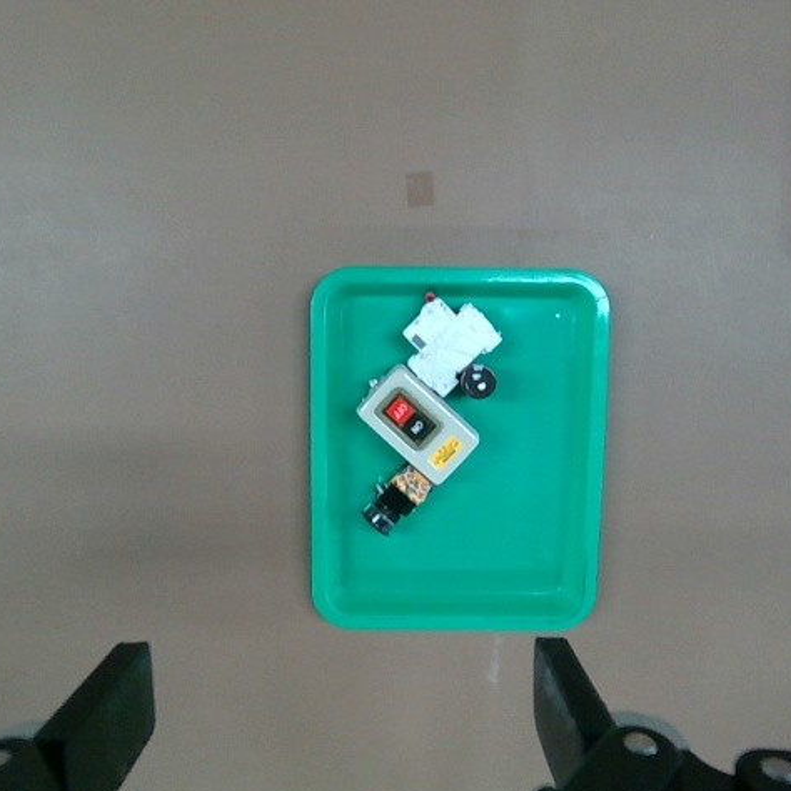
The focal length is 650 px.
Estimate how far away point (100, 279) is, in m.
0.59
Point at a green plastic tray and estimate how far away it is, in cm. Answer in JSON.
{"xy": [499, 551], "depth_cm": 61.7}
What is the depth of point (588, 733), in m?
0.11
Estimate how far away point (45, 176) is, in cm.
57.6
